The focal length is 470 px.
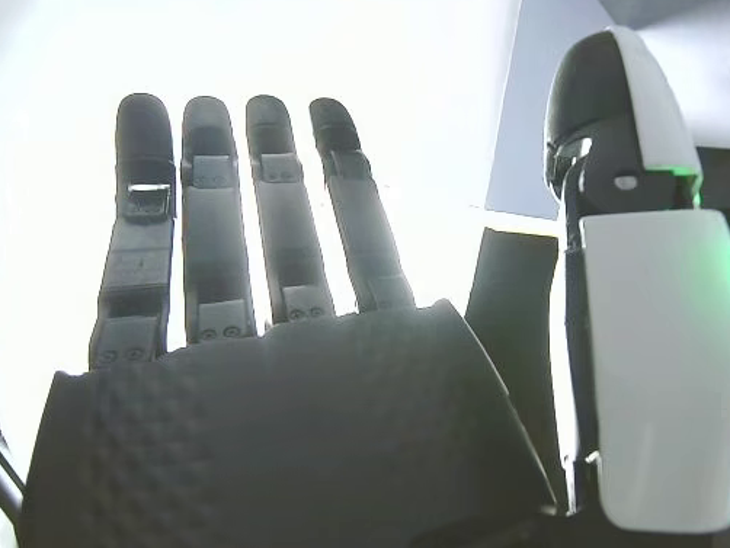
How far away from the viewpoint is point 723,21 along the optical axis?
1.028 feet

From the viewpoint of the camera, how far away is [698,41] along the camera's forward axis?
358mm

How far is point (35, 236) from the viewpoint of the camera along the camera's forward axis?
0.353 metres

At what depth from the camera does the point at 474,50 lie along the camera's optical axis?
287 millimetres

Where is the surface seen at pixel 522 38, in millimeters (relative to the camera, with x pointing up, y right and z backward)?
(145, 96, -276)

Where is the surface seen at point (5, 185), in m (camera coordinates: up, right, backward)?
(0.062, -0.252, -0.335)

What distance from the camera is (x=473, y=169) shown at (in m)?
0.295

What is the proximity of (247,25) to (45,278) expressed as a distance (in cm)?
26.1

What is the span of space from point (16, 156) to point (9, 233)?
0.180 feet

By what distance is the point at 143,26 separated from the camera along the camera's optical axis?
1.188 feet

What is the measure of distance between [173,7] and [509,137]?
280mm

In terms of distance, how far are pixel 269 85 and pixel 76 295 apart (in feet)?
0.786

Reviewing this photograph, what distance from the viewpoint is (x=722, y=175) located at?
793 mm

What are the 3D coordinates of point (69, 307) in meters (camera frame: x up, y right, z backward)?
(-0.026, -0.233, -0.377)

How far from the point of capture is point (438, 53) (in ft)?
1.004

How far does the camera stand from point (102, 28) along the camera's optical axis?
0.349m

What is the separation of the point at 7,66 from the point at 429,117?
29.2 cm

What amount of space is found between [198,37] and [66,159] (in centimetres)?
14.1
